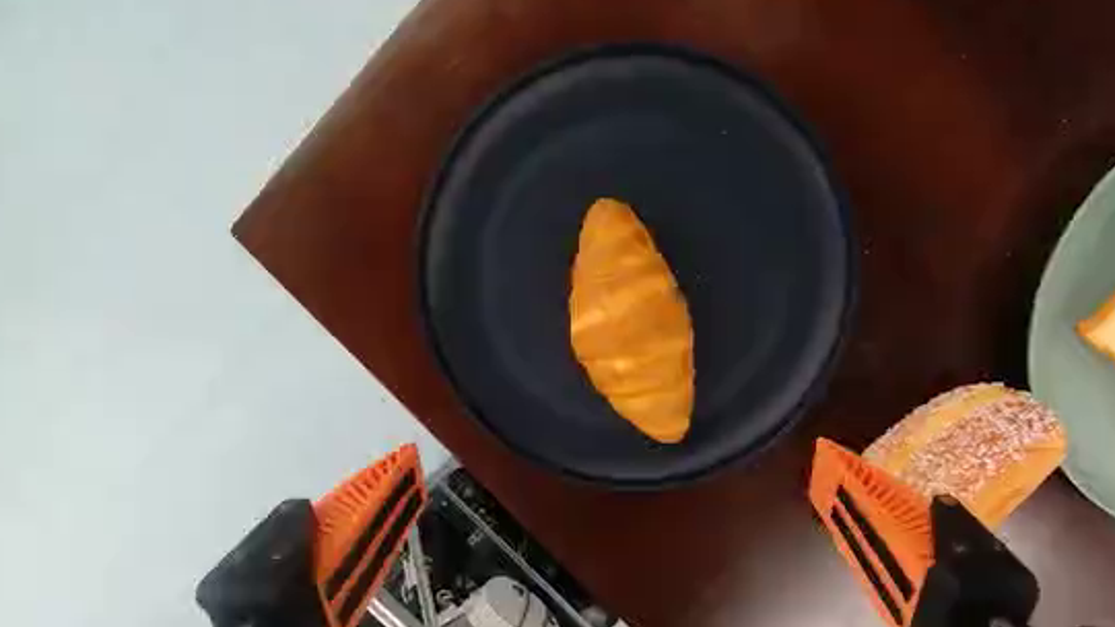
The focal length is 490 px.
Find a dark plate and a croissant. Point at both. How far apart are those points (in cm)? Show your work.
Dark plate: pixel (765, 174), depth ≈ 28.4 cm
Croissant: pixel (633, 320), depth ≈ 26.3 cm
Gap in the image plane ≈ 11.5 cm
Depth gap = 28.4 - 26.3 = 2.1 cm
Distance = √(gap in the image plane² + depth gap²) = √(11.5² + 2.1²) = 11.7 cm
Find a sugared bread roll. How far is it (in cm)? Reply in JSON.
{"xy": [971, 444], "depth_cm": 25.6}
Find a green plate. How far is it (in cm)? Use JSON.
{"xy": [1111, 267], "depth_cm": 28.0}
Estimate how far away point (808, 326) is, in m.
0.293
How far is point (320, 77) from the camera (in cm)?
100.1
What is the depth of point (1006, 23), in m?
0.268
